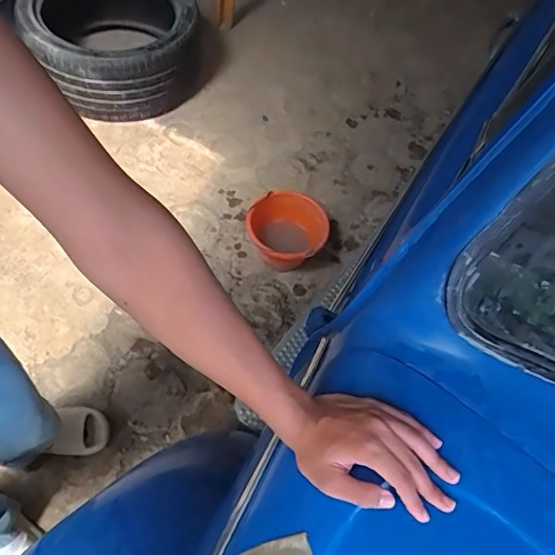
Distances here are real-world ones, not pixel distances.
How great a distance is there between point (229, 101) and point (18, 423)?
1493mm

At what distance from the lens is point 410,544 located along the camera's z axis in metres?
0.484

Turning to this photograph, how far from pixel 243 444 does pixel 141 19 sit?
5.304ft

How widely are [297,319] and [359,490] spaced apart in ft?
3.546

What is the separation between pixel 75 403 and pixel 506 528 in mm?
1136

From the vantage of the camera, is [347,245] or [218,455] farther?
[347,245]

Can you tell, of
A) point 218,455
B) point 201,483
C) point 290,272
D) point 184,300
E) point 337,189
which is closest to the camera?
point 184,300

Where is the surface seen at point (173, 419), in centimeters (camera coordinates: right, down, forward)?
(-27.2, 37.0, 131.0)

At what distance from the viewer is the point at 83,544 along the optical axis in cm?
64.3

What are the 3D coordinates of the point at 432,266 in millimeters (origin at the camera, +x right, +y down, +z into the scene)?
(161, -12, 521)

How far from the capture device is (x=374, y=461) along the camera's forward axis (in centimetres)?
44.2

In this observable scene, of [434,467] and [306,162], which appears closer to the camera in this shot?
[434,467]

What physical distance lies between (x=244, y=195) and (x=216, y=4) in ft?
3.501

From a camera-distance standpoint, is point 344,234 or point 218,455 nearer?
point 218,455

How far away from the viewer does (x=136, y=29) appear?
6.748ft

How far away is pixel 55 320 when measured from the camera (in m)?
1.405

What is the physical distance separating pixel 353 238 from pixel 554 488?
128.6 cm

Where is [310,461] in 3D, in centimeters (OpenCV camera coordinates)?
(3.1, 17.0, 46.5)

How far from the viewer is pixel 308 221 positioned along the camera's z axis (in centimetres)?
158.0

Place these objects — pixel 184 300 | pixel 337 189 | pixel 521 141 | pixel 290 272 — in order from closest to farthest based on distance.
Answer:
pixel 184 300 < pixel 521 141 < pixel 290 272 < pixel 337 189

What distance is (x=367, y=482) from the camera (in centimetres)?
45.0

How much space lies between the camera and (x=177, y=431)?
1304mm

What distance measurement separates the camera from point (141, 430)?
129.2 centimetres
